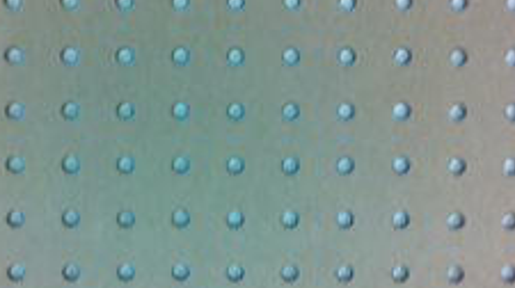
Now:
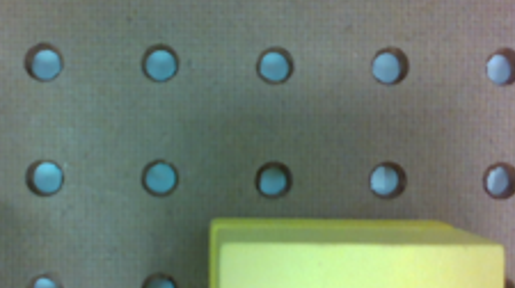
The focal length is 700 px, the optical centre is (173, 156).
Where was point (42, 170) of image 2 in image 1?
out of view
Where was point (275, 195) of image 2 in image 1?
out of view
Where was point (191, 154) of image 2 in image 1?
out of view
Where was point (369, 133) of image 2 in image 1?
out of view
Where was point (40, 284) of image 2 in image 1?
out of view
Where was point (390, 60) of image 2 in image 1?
out of view
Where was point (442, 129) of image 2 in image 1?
out of view
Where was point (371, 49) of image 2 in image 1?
out of view
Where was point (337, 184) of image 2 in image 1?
out of view
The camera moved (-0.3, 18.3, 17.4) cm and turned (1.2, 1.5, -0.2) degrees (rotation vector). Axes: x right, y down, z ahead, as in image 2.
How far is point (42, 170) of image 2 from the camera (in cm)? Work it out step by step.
Same point in image 1: out of view, so can't triangulate
Depth: about 15.6 cm
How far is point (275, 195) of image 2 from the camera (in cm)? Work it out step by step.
Same point in image 1: out of view, so can't triangulate
Depth: about 15.8 cm
